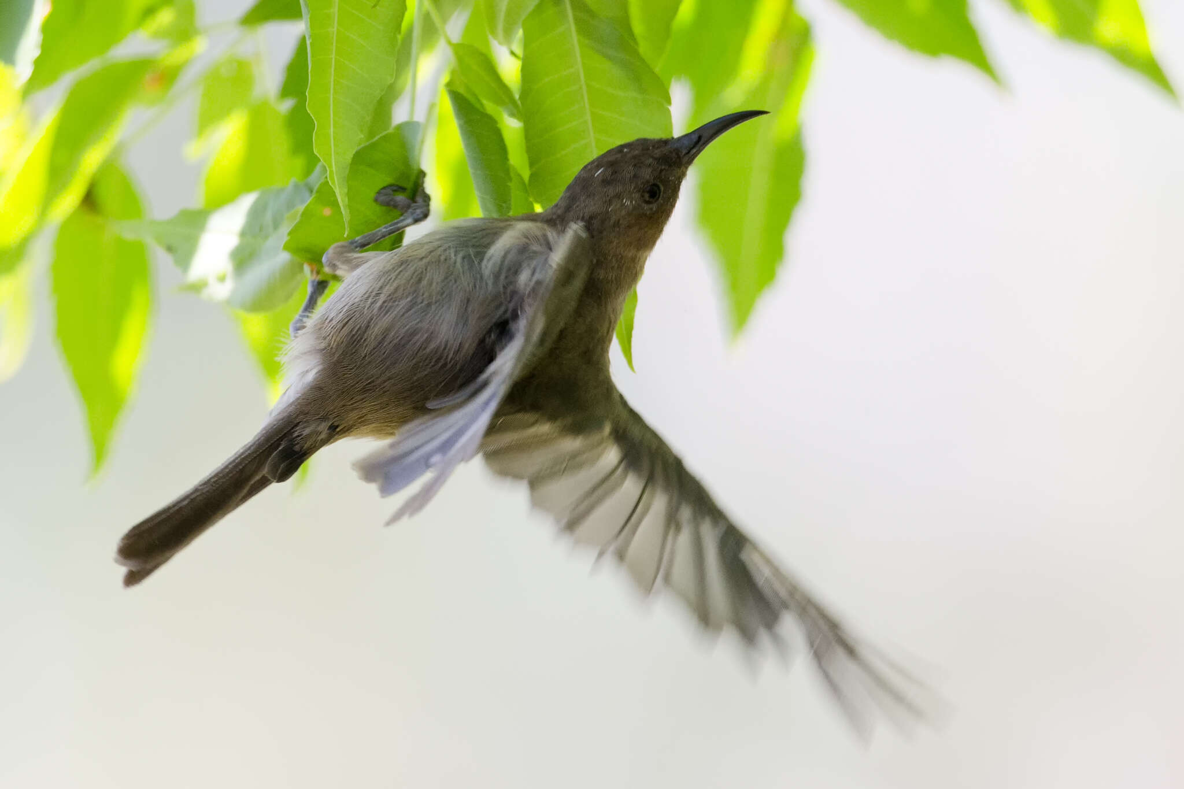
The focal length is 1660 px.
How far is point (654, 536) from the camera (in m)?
0.274
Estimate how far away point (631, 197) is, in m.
0.284
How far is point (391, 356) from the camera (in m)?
0.262
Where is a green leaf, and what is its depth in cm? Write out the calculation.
Location: (101, 302)
Opposite edges: (96, 470), (106, 167)
Apparent size = √((106 − 96)² + (470 − 167)²) = 303 px
Real size ≈ 5.2 cm
Distance from the camera = focal length × real size ÷ apparent size = 1660 × 5.2 ÷ 303 = 28.5 cm
